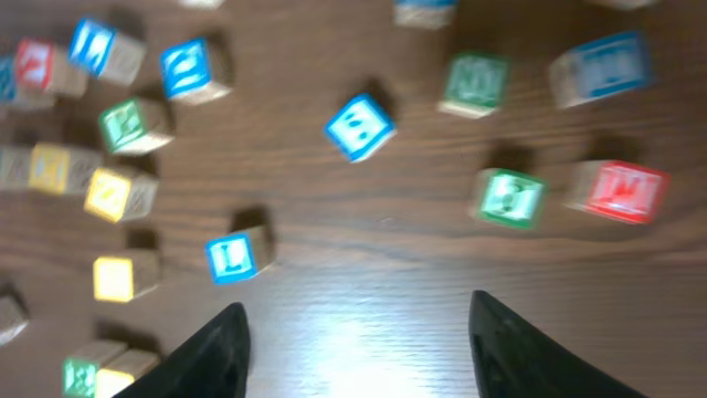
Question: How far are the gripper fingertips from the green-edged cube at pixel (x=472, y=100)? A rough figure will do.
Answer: 0.16 m

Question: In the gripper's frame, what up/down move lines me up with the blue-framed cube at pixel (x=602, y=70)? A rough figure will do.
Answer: Up by 0.05 m

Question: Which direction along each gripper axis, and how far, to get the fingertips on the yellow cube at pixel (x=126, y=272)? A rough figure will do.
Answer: Left by 0.16 m; down by 0.09 m; forward by 0.14 m

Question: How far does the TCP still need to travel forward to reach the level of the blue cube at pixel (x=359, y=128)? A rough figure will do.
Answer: 0.15 m

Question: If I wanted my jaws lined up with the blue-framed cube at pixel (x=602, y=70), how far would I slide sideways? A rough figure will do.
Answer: Right by 0.14 m

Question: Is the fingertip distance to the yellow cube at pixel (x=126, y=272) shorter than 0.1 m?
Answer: No

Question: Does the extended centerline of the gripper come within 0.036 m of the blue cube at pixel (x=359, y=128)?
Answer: Yes

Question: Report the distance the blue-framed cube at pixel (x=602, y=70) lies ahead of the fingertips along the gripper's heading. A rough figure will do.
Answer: 0.14 m

